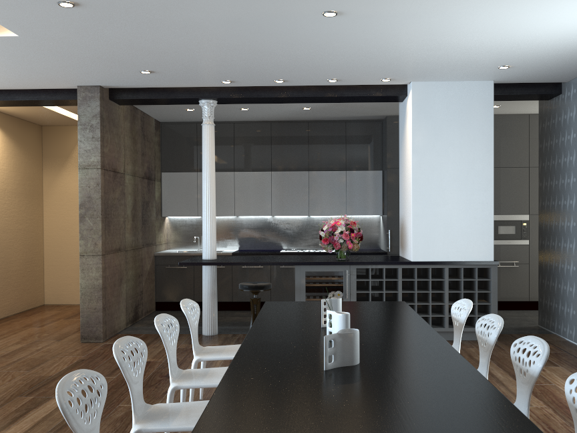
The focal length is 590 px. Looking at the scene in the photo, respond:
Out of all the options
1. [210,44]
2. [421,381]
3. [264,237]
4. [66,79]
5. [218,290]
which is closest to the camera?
[421,381]

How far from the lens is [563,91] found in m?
6.94

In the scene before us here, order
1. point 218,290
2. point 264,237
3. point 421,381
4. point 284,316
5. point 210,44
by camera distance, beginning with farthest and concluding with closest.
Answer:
point 264,237
point 218,290
point 210,44
point 284,316
point 421,381

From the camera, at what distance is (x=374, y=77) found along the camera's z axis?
659 cm

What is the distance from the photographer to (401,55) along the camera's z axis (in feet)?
18.7

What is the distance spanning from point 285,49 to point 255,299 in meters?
2.82

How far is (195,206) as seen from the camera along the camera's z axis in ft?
31.5

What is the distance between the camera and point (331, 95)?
7.12m

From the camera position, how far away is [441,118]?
22.2 ft

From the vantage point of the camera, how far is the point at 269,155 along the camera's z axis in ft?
31.3

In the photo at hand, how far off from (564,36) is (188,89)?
4.15m

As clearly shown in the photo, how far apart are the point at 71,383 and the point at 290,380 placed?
3.01 feet

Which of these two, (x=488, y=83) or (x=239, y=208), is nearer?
(x=488, y=83)

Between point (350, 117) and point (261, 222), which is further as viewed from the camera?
point (261, 222)

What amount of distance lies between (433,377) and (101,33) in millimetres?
3919

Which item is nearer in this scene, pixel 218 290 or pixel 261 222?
pixel 218 290

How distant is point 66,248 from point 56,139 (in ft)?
5.97

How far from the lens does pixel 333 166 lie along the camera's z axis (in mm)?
9500

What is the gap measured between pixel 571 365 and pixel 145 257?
577 centimetres

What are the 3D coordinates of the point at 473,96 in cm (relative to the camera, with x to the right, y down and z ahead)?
(212, -137, 676)

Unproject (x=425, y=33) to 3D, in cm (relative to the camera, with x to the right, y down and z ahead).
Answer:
(115, -154, 498)

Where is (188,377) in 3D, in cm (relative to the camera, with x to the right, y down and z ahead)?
(-64, 104, 382)

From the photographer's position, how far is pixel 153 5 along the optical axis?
14.2 feet
